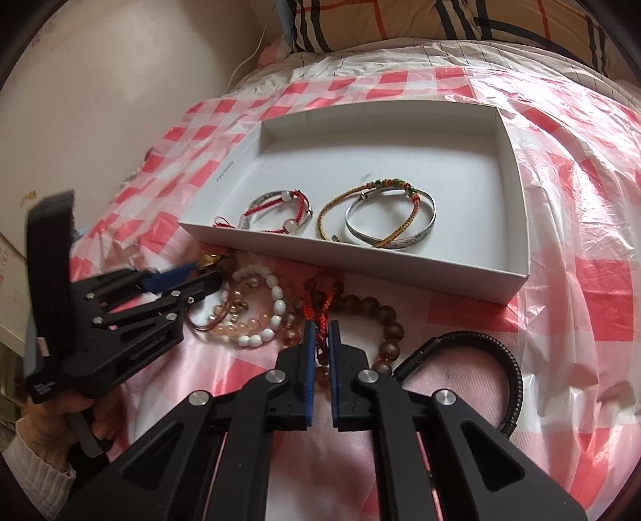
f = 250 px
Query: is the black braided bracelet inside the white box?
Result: no, it's outside it
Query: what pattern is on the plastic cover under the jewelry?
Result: red and white checks
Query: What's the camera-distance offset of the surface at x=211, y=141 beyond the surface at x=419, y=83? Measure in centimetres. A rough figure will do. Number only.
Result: 10
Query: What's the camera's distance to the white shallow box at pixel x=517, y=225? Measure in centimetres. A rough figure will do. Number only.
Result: 11
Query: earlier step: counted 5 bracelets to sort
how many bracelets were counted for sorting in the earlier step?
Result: 5 bracelets
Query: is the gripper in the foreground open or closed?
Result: it's nearly closed, with just a narrow gap between the fingers.
